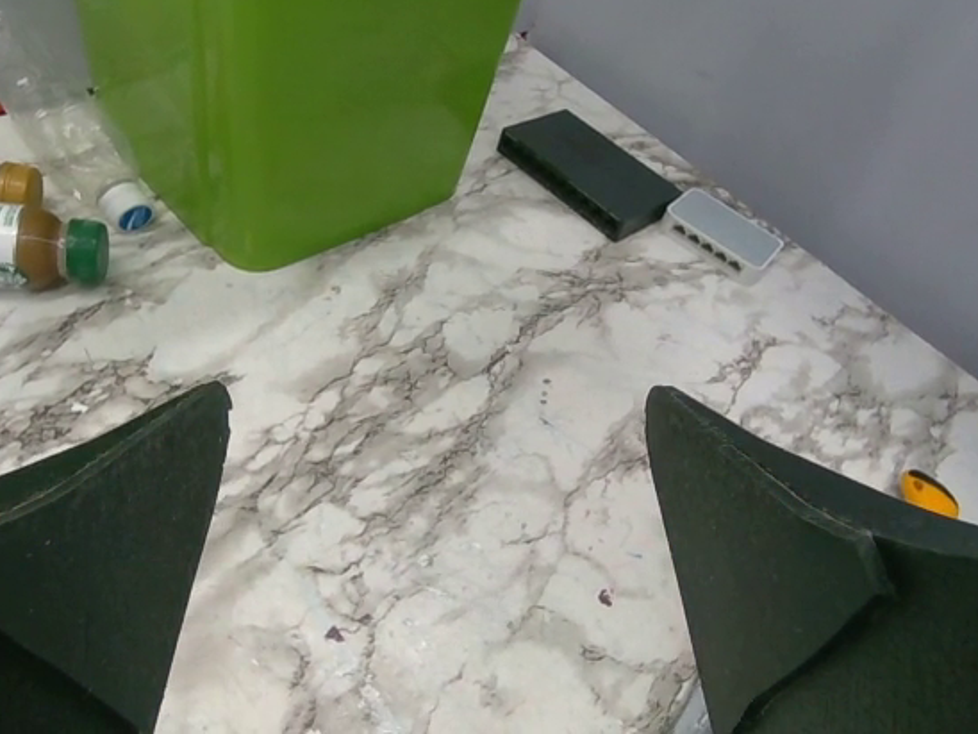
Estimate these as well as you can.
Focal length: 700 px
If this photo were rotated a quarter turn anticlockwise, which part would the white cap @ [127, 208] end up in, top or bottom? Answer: Bottom.
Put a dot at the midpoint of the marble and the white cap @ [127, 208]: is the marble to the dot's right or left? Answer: Right.
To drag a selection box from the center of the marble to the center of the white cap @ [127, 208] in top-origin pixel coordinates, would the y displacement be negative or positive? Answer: Negative.
